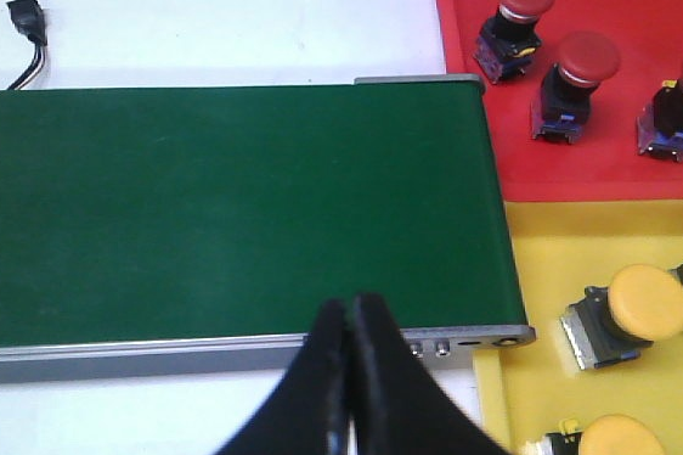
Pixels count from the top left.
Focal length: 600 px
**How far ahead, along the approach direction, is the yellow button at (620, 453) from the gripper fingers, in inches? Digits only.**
4.1

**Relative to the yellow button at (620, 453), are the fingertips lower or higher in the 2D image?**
higher

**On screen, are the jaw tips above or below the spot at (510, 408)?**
above

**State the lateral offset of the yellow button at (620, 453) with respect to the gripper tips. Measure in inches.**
right: 4.4

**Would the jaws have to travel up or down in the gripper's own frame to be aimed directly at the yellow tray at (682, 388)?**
down

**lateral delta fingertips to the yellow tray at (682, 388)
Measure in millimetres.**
right: 186

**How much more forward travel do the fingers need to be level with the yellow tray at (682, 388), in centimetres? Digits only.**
18.4

